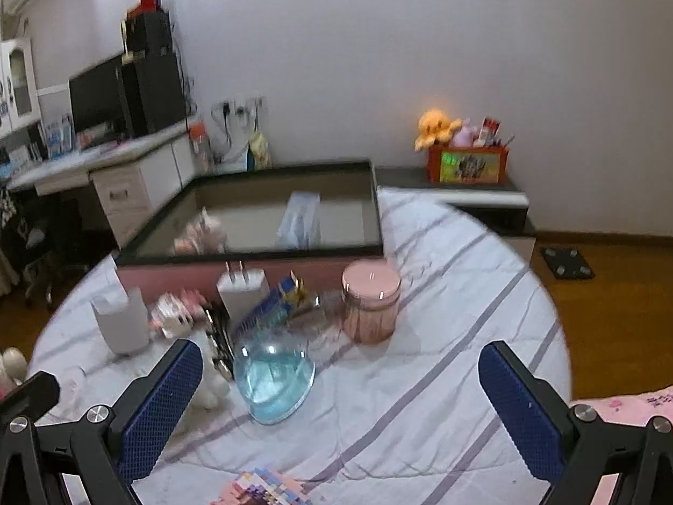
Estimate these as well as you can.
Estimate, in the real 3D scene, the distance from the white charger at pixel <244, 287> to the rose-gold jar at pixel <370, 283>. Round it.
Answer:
Approximately 4 inches
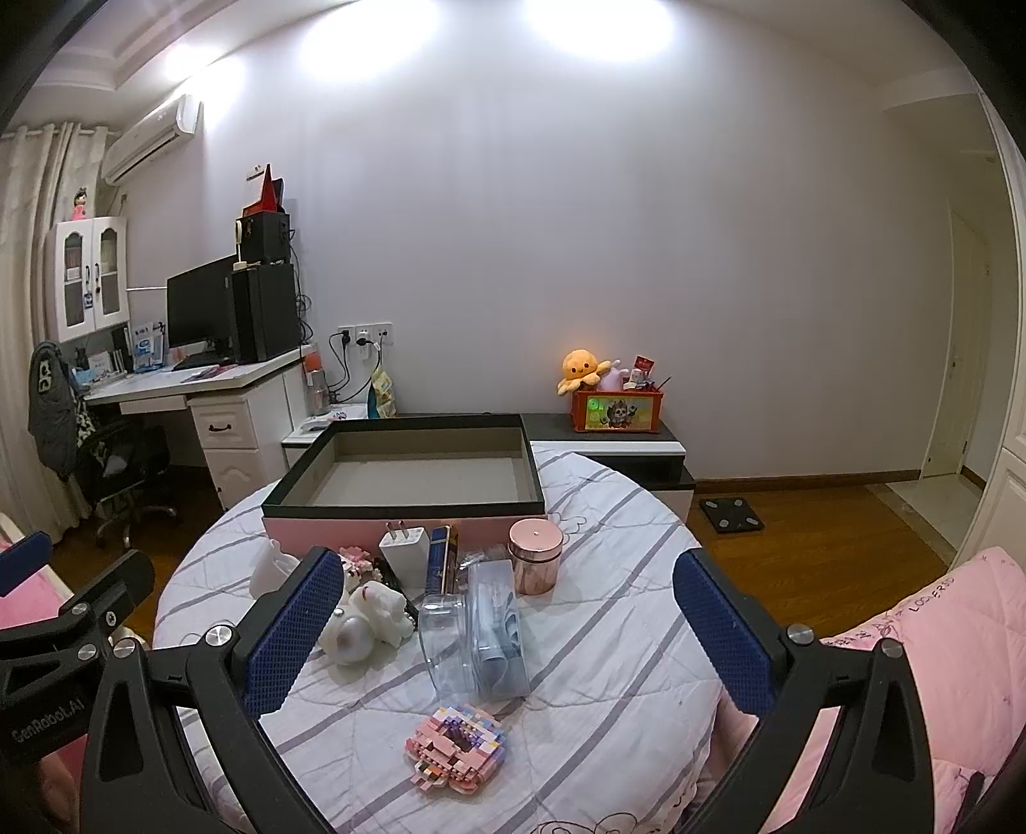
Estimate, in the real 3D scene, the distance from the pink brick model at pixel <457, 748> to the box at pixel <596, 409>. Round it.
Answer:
Approximately 52 inches
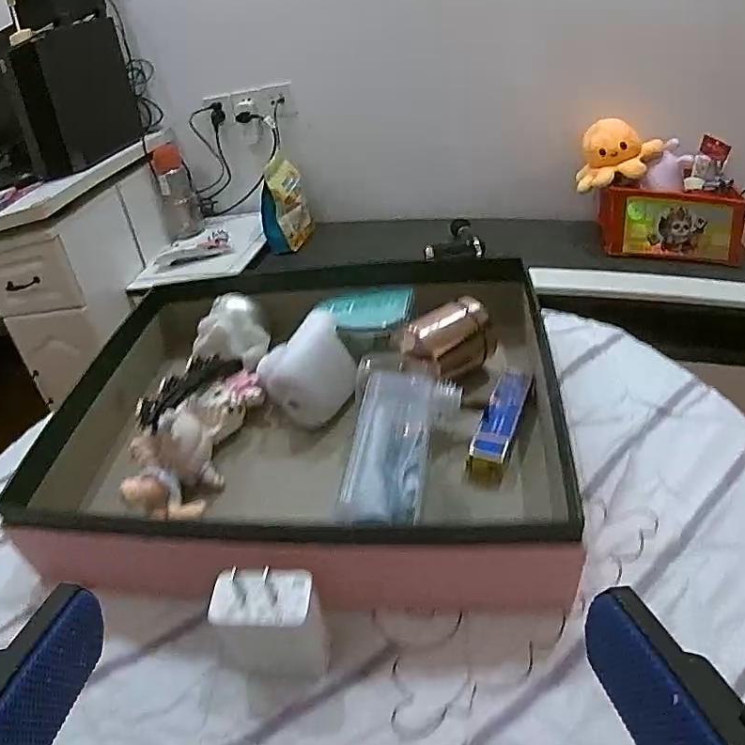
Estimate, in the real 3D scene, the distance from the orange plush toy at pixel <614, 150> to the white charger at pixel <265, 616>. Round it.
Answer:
Approximately 47 inches
